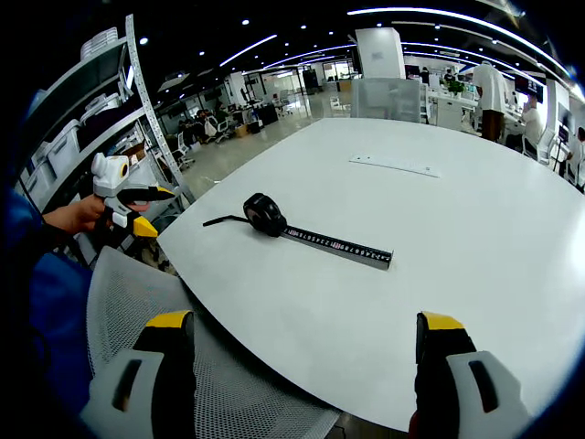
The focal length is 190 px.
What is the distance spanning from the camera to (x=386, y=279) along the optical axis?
28.7 cm

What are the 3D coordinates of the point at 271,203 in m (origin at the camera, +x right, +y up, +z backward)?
(-0.057, 0.043, -0.396)

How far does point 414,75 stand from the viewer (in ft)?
10.233

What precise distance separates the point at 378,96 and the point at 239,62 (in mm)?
6281

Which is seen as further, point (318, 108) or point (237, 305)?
point (318, 108)

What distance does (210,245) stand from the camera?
1.473 feet

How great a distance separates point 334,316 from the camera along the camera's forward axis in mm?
263

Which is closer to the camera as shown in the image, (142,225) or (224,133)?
(142,225)

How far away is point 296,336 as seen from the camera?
0.253 m

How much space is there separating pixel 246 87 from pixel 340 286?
22.066 ft

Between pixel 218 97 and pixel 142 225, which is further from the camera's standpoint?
pixel 218 97

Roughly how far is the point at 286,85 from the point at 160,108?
14.140 ft

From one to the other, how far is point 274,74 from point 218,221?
6.714 meters

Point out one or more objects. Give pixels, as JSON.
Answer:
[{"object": "mesh chair", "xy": [138, 303]}]

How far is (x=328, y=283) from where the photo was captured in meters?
0.308

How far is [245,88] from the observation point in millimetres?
4904

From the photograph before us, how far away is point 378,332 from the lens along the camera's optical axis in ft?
0.747

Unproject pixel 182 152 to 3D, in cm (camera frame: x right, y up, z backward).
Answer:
(-268.9, 164.6, -364.1)
